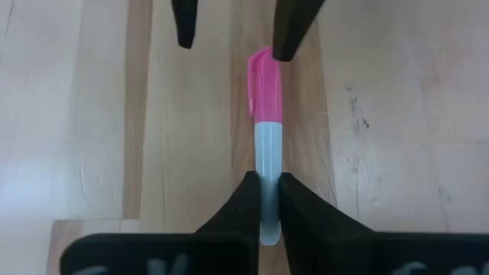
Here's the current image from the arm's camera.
Q1. What depth would a depth sensor at the camera report for the pink cap?
(A) 20.6 inches
(B) 4.3 inches
(C) 45.3 inches
(D) 9.4 inches
A1. (B) 4.3 inches

Q2. need width of the pink cap
(A) 1.2 inches
(B) 0.6 inches
A2. (B) 0.6 inches

